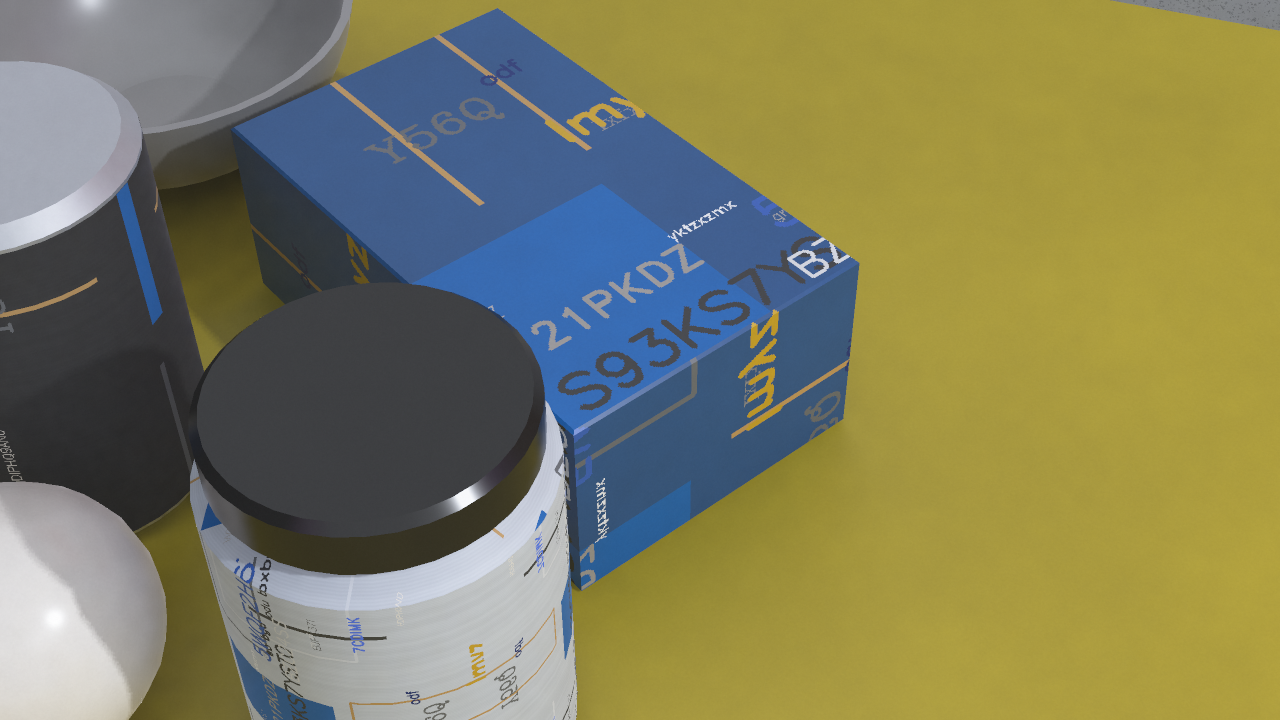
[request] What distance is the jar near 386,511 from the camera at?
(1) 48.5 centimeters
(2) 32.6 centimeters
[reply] (2) 32.6 centimeters
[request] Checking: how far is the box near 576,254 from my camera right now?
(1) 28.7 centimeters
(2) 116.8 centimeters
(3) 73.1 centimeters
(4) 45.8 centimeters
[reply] (4) 45.8 centimeters
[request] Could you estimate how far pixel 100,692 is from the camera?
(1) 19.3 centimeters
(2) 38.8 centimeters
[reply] (2) 38.8 centimeters
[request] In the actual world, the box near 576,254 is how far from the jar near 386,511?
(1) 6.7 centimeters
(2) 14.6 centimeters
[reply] (2) 14.6 centimeters
